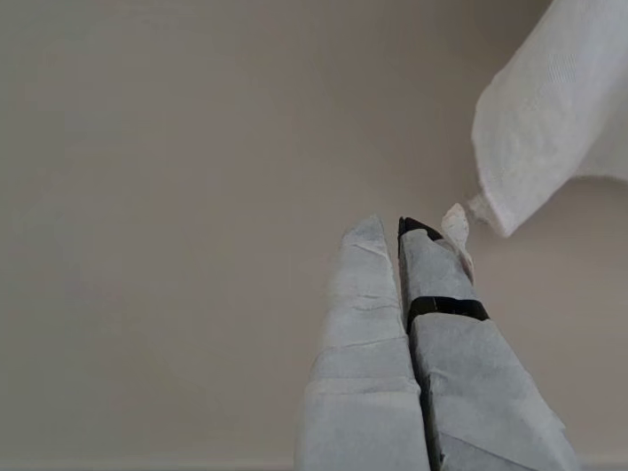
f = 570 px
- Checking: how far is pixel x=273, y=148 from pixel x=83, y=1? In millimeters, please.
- I get 97 millimeters.
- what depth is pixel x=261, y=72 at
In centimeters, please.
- Depth: 23.9 centimeters.
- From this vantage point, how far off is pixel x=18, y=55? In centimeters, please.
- Depth: 23.9 centimeters.
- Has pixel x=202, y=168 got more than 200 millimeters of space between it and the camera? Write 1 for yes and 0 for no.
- 1
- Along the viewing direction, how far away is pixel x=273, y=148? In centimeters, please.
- The camera is 23.6 centimeters from pixel x=273, y=148.
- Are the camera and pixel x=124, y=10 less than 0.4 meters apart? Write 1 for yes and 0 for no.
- 1
